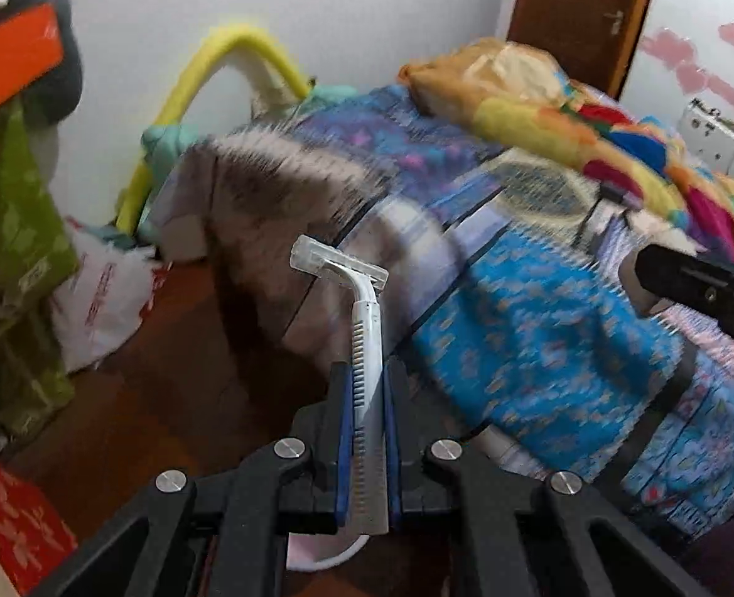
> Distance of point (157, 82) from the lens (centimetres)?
That's 79.1 cm.
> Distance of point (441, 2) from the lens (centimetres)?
That's 159.7 cm.
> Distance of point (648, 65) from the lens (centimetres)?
That's 141.8 cm.
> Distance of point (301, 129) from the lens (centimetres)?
That's 46.1 cm.
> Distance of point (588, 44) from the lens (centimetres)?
That's 196.4 cm.
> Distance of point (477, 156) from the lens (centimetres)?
That's 50.1 cm.
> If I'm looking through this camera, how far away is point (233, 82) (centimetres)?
The depth is 99.4 cm.
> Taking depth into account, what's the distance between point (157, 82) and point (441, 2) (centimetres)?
Close to 161.5 cm.
